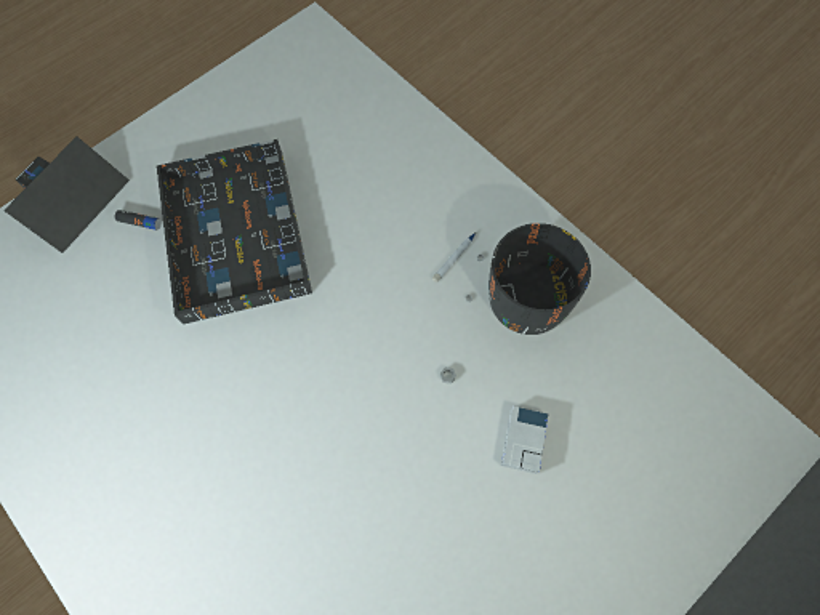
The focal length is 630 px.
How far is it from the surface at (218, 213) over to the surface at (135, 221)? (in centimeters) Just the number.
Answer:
12
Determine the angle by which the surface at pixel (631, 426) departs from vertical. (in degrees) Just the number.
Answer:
90
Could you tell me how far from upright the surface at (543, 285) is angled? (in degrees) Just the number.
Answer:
90
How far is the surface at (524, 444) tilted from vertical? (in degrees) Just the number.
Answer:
90
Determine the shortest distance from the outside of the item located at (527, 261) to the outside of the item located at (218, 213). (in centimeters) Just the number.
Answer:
25
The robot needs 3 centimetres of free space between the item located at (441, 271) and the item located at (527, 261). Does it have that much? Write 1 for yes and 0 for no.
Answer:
1
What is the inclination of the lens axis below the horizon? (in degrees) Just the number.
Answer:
68
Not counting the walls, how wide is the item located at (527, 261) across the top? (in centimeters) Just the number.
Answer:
12
